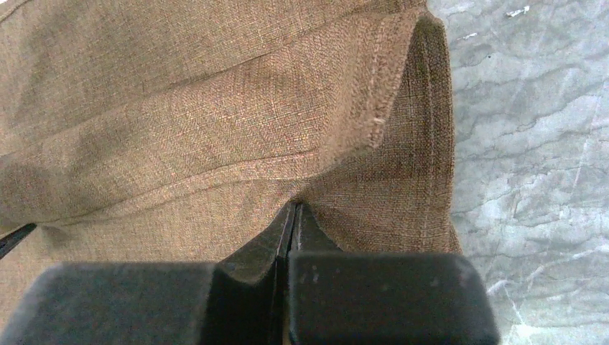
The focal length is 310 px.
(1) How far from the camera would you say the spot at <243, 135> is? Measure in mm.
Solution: Maybe 148 millimetres.
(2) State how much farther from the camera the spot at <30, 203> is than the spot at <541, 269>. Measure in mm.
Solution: Depth difference is 85 millimetres.
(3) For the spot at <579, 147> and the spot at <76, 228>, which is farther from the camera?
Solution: The spot at <76, 228> is the farther one.
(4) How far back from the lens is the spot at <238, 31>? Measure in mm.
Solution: The spot at <238, 31> sits about 148 millimetres away.
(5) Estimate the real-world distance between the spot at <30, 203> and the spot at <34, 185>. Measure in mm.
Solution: approx 16 millimetres
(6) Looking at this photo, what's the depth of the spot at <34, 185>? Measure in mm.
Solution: It's 202 millimetres away.
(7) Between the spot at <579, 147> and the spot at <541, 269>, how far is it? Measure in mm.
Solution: It comes to 49 millimetres.
